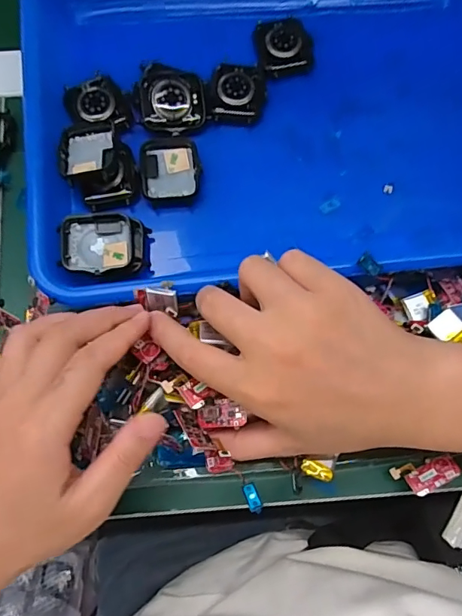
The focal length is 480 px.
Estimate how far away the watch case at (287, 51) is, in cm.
33.0
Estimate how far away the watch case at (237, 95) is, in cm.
32.1
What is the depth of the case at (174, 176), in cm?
31.3
